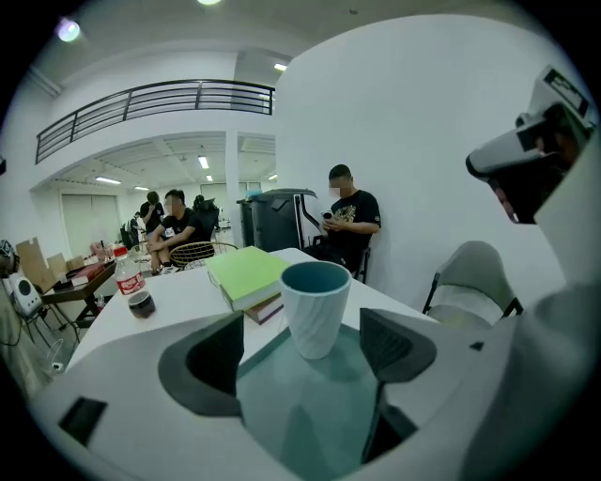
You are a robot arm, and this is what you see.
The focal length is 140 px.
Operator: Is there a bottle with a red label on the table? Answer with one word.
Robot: Yes
Operator: what depth is pixel (202, 277) at
Round it.
Robot: 0.4 m.
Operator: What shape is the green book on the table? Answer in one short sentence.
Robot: The green book is rectangular.
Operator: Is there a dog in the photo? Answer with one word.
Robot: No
Operator: how far is the cup seen at (316, 304) from pixel (282, 211) in real life
Round it.
Robot: 1.2 m.
Operator: Can you tell how far pixel (188, 224) is from the camera? Round it.
Robot: 1.3 m.
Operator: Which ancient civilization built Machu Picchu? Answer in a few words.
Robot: The Inca civilization
